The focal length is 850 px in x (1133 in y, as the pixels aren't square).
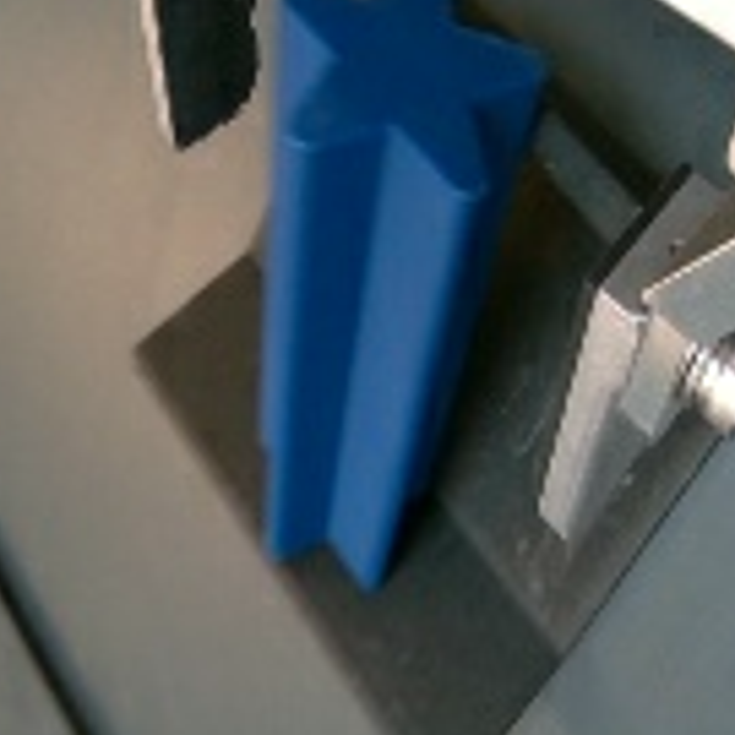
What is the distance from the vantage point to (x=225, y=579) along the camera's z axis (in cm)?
26.3

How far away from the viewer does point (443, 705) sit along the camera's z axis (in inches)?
7.64

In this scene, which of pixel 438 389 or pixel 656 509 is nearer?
pixel 438 389

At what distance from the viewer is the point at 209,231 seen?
0.851 feet

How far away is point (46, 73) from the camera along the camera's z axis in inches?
11.57

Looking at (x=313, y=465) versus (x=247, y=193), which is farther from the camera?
(x=247, y=193)

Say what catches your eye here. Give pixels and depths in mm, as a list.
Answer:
- single star-ended peg (378, 253): 142 mm

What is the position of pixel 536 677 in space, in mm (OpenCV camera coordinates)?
(40, 55, 199)

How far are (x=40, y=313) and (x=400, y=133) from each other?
21.5 centimetres

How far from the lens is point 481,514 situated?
0.210m

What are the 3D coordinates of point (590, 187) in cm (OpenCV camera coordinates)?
(3.6, -2.2, 14.1)

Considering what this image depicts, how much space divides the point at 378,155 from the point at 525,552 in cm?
10.1

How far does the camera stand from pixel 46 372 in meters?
0.302

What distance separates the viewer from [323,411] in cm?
16.9

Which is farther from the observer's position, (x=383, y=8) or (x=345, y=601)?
(x=345, y=601)

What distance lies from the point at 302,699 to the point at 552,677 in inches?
3.10

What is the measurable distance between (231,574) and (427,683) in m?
0.087

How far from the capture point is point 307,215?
0.132 meters
